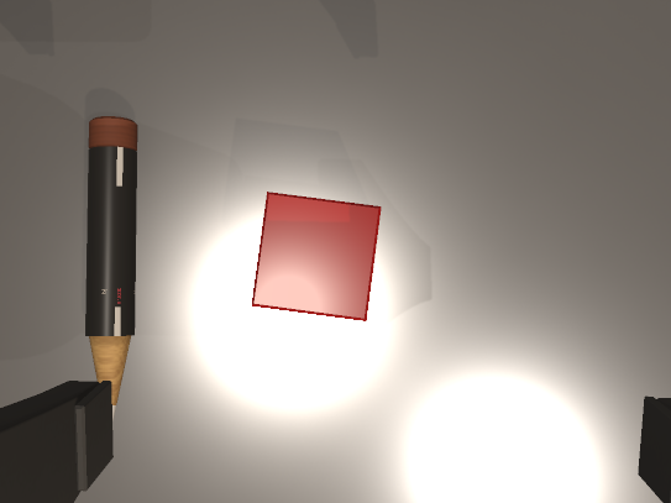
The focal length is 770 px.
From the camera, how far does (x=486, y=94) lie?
274 millimetres

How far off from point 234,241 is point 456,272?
7.9cm

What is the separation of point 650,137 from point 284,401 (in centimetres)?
15.9

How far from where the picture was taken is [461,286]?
268 millimetres

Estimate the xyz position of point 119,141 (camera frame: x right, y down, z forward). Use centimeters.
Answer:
(-7.3, -3.7, 25.9)

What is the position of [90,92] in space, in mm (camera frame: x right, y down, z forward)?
(-88, -57, 276)

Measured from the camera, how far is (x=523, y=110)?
0.898ft

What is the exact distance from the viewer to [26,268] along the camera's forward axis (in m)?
0.271

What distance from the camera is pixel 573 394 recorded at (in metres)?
0.265

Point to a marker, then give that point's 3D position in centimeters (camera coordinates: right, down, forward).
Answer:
(111, 246), at (-7.5, -0.2, 25.5)

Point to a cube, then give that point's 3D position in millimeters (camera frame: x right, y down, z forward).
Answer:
(316, 256), at (-6, 2, 234)

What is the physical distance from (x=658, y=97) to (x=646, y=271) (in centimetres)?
6.2

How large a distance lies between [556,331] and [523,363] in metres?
0.016

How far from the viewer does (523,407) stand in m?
0.265

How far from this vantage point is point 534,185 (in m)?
0.271

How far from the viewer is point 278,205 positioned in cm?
23.6
